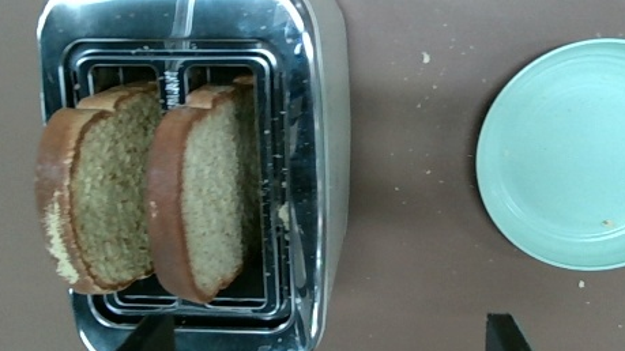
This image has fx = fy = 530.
Pick left or right: where is the toaster relative to the gripper in the picture?
A) right
B) left

B

Can you tell me whether the coarse brown bread slice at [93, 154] is more than 12 cm from the gripper's fingertips in a straight line?
A) No
B) Yes

B

To reach the coarse brown bread slice in this image, which way should the toaster go vertically?
A) up
B) down

B

Would the fingertips end up short of the toaster if the gripper moved forward exactly 5 cm?
A) Yes
B) No

A

